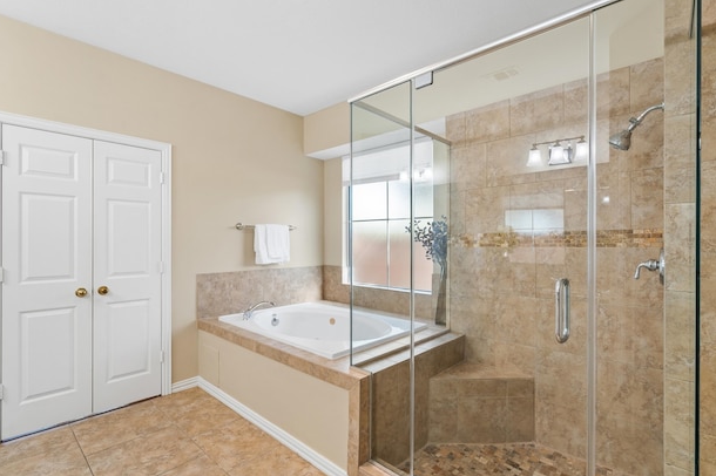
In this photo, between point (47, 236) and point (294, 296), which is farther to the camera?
point (294, 296)

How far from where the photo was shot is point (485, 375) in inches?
79.9

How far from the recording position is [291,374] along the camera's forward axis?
2149mm

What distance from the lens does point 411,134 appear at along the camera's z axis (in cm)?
211

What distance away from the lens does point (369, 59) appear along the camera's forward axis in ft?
8.67

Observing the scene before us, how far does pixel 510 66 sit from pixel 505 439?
6.84 feet

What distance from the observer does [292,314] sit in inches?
136

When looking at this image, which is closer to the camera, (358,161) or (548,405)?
(548,405)

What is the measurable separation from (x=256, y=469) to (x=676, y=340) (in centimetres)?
208

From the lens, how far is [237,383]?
2608 millimetres

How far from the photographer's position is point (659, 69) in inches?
58.3

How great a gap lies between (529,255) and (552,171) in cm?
51

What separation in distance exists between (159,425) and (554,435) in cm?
250

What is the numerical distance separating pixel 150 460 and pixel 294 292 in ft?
6.47

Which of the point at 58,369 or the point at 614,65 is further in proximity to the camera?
the point at 58,369

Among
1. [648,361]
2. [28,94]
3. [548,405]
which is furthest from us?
[28,94]

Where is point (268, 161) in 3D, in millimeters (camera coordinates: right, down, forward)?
(-922, -793, 3588)

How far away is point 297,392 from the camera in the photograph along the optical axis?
6.90 feet

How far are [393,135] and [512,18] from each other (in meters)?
1.00

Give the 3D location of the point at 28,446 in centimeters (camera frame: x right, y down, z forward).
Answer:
(-200, 126, 214)

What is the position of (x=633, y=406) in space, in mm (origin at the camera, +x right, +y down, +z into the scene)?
(1297, 793, 1598)

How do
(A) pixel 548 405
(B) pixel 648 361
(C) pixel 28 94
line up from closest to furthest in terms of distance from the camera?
(B) pixel 648 361
(A) pixel 548 405
(C) pixel 28 94

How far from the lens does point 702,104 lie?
3.90 feet
